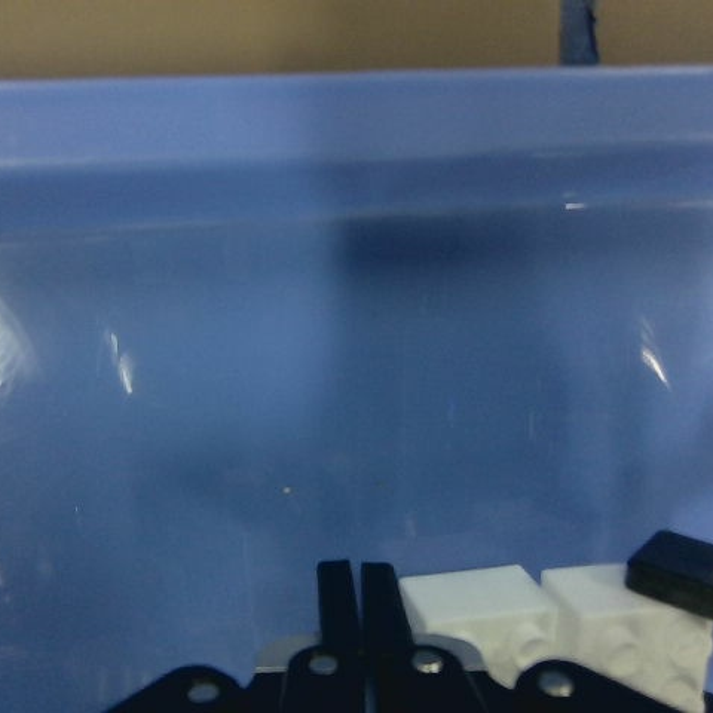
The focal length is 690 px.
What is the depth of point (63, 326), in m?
0.14
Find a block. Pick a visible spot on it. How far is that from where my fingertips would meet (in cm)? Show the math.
Where the fingertips would meet: at (355, 606), depth ≈ 16.0 cm
Block: at (630, 637), depth ≈ 15.2 cm
Forward = object depth - fingertip depth = 15.2 - 16.0 = -0.8 cm
Right of the fingertips ≈ 6.0 cm
Down from the fingertips ≈ 0.4 cm
Distance = √(forward² + right² + down²) = √((-0.8)² + 6.0² + 0.4²) = 6.1 cm
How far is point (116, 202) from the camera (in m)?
0.13
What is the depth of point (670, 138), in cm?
12.5
